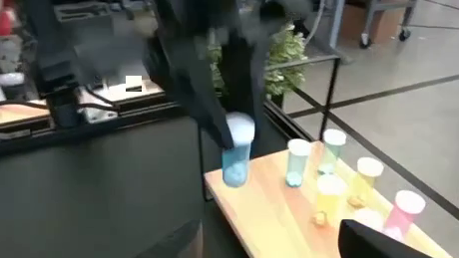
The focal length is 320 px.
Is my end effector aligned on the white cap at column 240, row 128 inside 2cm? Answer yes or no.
yes

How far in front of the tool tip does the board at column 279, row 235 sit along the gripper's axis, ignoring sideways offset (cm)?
22.3cm forward.

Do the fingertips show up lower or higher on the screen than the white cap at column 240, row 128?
The fingertips are lower in the 2D image.

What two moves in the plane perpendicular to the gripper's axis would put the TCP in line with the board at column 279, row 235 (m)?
You'd move 0.035m right and 0.136m down.

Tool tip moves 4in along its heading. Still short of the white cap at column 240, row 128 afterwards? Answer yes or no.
yes

